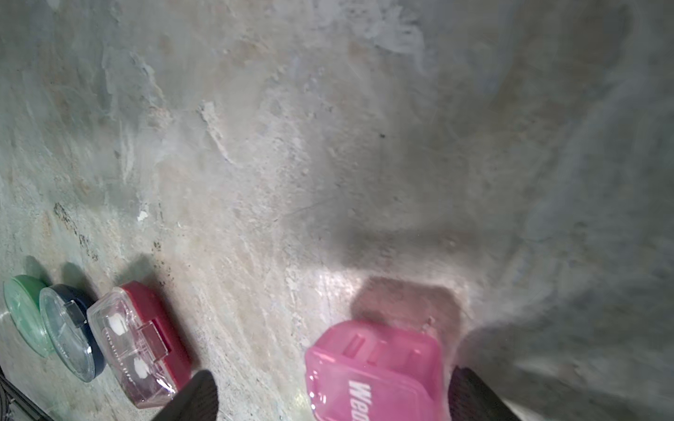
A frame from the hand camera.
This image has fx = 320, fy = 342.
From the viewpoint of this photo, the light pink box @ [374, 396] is 9 centimetres away.
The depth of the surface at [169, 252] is 16 centimetres.
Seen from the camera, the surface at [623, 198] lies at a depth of 7 centimetres.
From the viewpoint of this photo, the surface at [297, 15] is 10 centimetres away.
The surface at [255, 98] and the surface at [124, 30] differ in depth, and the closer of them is the surface at [255, 98].
